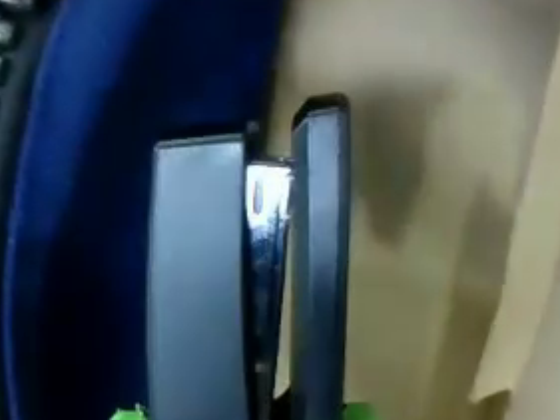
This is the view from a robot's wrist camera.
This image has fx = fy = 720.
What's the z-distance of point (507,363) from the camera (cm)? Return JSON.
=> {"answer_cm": 14.9}
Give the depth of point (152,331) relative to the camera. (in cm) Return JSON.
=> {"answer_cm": 14.1}
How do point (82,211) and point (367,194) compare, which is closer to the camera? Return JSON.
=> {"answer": "point (82,211)"}
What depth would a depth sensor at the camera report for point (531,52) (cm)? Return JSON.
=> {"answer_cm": 20.0}
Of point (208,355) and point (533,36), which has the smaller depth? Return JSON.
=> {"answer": "point (208,355)"}
